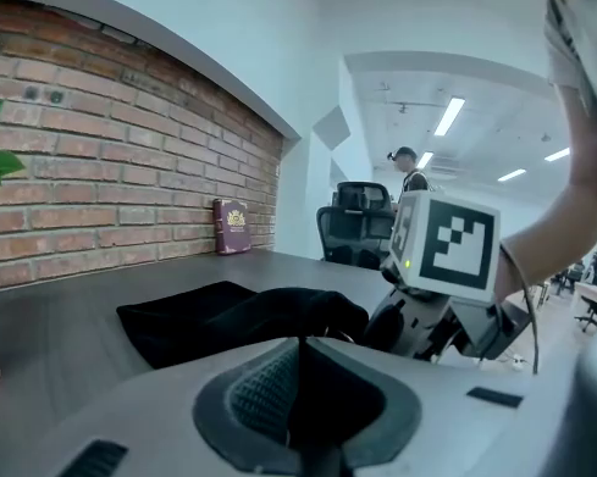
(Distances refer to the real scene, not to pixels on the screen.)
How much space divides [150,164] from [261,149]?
23.64 inches

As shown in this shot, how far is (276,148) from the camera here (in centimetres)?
105.5

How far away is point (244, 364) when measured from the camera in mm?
72

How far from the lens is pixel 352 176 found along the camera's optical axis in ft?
7.533

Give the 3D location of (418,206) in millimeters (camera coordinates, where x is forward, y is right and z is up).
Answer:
(107, 78, 21)

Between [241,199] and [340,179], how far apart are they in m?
1.571

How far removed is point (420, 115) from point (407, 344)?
3973mm

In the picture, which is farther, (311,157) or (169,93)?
(311,157)

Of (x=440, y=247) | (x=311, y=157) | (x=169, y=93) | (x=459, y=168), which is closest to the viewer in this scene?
(x=440, y=247)

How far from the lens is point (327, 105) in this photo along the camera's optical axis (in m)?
0.961

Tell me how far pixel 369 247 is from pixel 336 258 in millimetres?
230

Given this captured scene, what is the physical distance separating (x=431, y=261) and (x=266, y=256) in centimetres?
70.1

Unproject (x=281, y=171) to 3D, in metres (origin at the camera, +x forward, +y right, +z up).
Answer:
(1.117, -0.107, 0.423)

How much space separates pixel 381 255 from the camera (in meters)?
0.994

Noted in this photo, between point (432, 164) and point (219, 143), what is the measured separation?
17.234ft

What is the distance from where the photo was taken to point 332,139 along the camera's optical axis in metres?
1.240

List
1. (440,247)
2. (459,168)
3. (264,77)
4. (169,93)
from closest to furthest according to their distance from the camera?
(440,247) < (169,93) < (264,77) < (459,168)

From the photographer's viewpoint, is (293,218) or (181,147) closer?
(181,147)

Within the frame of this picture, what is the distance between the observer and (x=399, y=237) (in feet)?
0.455

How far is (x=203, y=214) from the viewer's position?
0.669 meters

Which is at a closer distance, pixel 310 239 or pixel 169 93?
pixel 169 93

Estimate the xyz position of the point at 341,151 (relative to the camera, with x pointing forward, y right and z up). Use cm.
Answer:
(175.0, 43.2, 88.5)

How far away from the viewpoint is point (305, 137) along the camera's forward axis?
1.039 metres
